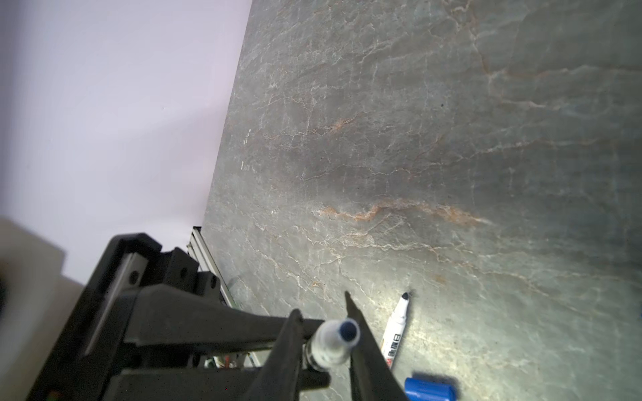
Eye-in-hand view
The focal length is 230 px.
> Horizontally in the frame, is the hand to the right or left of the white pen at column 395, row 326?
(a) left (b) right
(a)
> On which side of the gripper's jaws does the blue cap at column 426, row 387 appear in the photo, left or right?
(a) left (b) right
(b)
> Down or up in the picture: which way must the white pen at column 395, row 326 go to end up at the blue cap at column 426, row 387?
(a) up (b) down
(b)
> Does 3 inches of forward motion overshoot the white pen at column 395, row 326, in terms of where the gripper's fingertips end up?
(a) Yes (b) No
(a)
